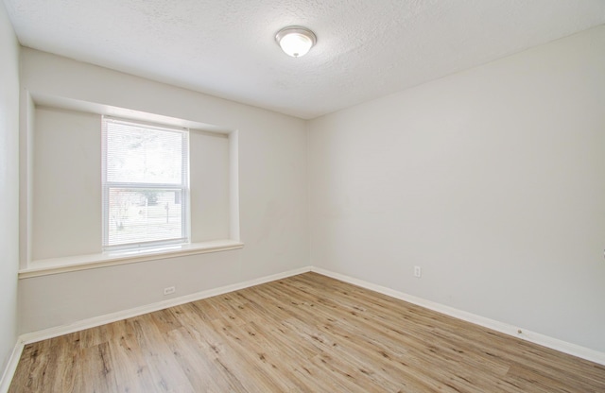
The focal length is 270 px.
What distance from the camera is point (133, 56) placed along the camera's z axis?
2.47 metres

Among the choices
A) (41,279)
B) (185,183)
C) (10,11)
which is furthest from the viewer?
(185,183)

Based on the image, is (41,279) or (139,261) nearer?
(41,279)

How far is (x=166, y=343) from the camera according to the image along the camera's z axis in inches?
91.5

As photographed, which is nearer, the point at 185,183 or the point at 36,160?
the point at 36,160

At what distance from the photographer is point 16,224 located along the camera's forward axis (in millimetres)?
2172

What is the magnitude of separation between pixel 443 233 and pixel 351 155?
5.30 ft

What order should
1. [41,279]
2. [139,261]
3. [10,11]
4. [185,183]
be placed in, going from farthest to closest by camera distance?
[185,183] > [139,261] > [41,279] > [10,11]

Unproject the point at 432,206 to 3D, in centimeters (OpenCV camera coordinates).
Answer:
(146, 11, 301)

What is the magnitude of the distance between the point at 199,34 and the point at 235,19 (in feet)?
1.22

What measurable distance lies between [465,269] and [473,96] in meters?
1.75

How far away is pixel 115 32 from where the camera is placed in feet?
6.98

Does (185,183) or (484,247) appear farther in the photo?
(185,183)

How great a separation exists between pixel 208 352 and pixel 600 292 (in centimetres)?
308

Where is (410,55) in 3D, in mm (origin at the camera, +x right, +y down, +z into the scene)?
(996, -1301, 2469)

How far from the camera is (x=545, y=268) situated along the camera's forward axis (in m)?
2.28

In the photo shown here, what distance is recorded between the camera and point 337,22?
6.59ft

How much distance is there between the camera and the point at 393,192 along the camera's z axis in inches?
133

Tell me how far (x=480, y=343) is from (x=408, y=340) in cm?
59

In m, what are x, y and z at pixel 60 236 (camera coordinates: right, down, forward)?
(-2.45, 0.41, 2.72)

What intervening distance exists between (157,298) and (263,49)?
283 centimetres

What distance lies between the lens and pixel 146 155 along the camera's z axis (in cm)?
328

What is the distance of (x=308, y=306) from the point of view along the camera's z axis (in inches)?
121
